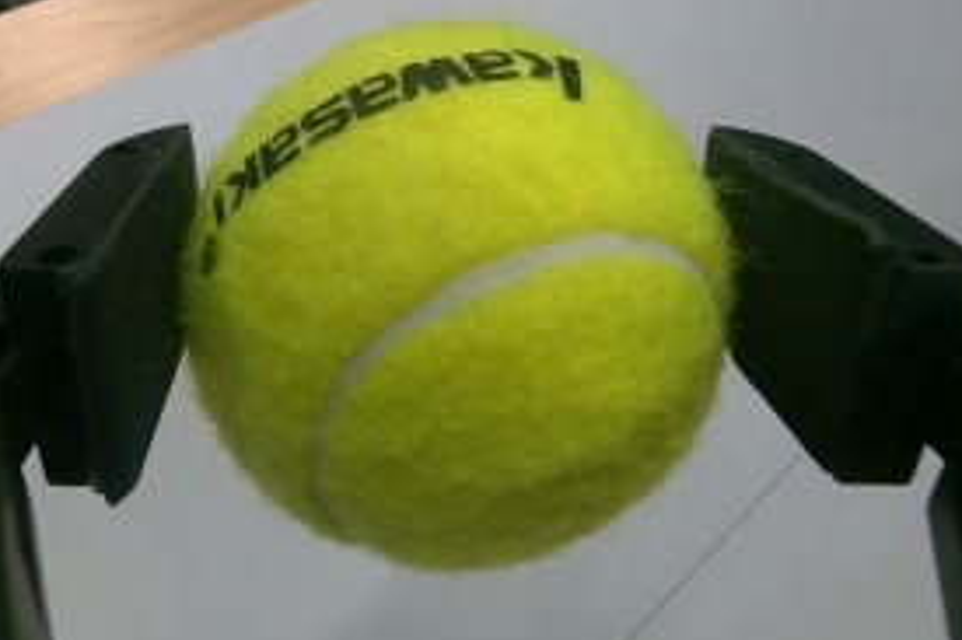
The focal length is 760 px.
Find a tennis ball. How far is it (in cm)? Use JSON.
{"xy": [456, 260], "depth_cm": 7.7}
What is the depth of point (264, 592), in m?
0.223
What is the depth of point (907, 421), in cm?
8.2
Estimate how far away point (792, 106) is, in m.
0.375
